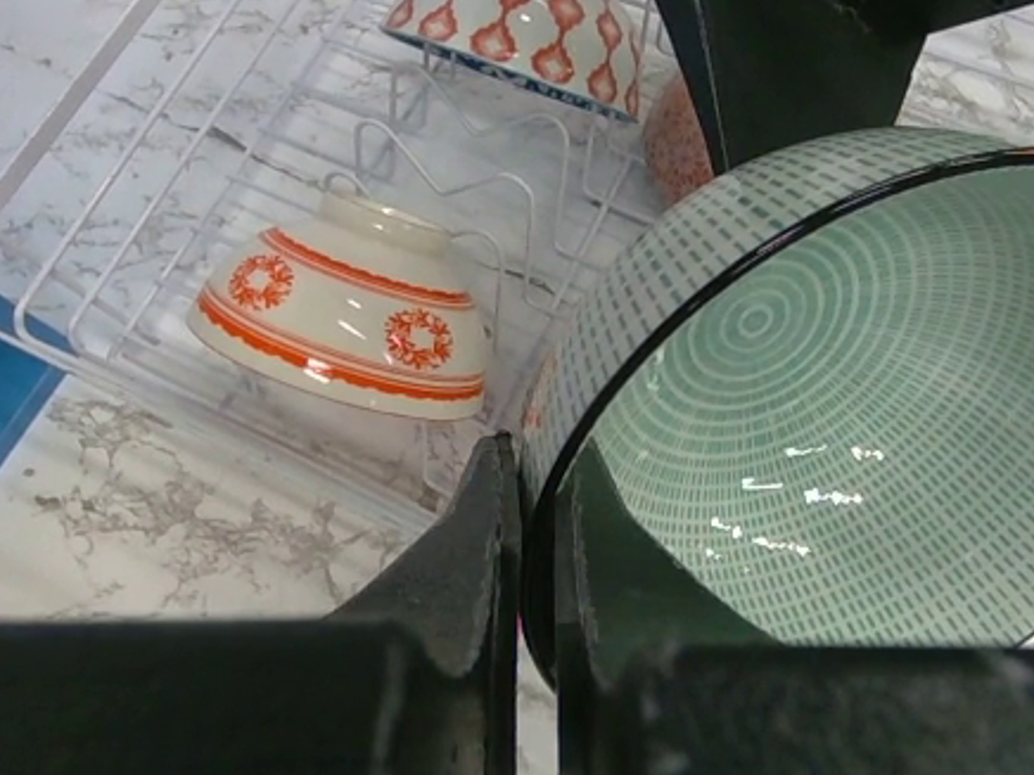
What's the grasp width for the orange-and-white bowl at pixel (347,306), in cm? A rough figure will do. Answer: Approx. 10 cm
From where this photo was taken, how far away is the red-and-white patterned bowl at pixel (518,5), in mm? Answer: Approx. 344 mm
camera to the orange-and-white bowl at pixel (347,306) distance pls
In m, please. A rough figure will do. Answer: Approx. 0.30 m
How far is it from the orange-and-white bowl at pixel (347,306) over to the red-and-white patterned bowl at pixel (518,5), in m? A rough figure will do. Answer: Approx. 0.13 m
